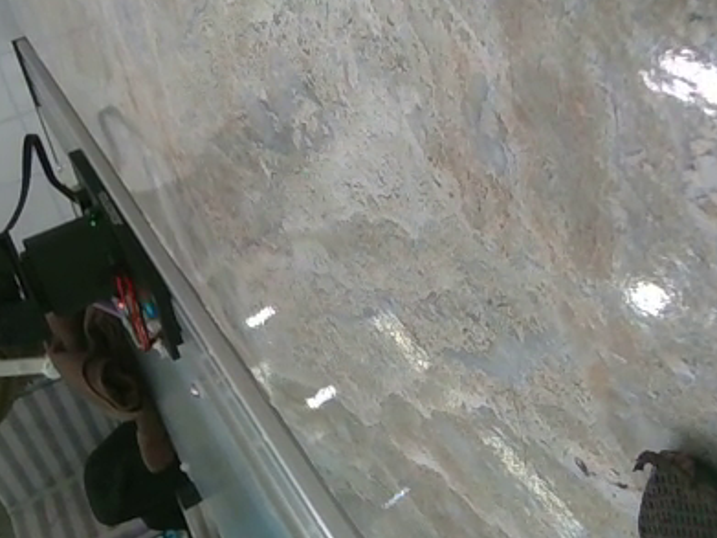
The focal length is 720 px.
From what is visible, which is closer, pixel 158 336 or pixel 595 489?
pixel 595 489

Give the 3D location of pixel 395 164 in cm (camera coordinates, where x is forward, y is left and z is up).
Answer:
(13.0, -0.6, 1.9)

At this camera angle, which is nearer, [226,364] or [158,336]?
[226,364]

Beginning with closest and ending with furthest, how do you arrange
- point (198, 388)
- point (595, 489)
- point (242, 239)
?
point (595, 489), point (242, 239), point (198, 388)

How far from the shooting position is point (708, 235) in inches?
3.08

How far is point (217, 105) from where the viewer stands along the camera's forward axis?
20.7 centimetres

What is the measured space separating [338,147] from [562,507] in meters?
0.079

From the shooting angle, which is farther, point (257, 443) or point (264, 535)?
point (264, 535)

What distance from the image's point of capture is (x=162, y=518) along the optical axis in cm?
204.0

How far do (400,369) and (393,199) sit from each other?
0.048 m

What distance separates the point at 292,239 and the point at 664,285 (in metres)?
0.123

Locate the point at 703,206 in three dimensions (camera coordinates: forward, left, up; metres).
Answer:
(0.077, -0.036, 0.007)

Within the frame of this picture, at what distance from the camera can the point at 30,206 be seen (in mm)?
793

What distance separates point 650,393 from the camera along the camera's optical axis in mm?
97

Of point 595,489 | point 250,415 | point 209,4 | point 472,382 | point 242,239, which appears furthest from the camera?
point 250,415

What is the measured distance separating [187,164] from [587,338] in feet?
0.636

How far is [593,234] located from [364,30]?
0.173ft

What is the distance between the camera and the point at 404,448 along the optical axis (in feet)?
0.611

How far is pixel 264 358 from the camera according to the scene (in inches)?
11.12

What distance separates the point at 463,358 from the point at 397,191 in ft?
0.111

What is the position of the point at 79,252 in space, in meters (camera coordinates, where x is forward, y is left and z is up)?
(0.481, 0.191, 0.011)

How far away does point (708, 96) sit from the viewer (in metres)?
0.071

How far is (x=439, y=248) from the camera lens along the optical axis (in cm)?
12.9
